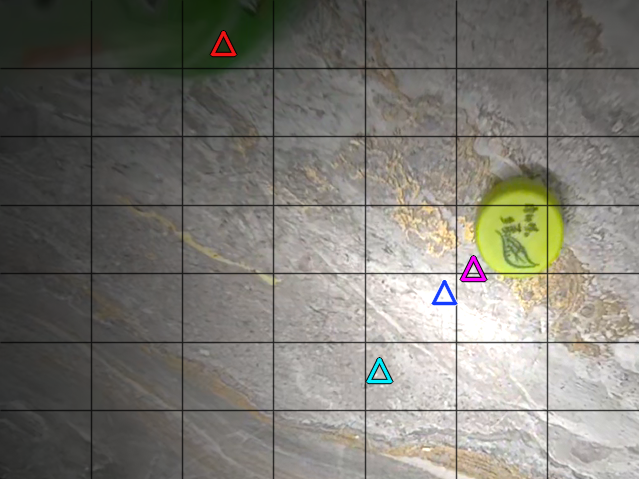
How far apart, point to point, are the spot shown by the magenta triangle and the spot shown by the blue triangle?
1.4 cm.
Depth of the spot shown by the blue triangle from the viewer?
20.4 cm.
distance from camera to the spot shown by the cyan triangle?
22.3 cm.
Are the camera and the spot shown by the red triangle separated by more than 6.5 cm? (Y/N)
Y.
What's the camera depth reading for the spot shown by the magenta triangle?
19.7 cm.
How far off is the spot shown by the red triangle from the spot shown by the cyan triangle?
12.4 cm.
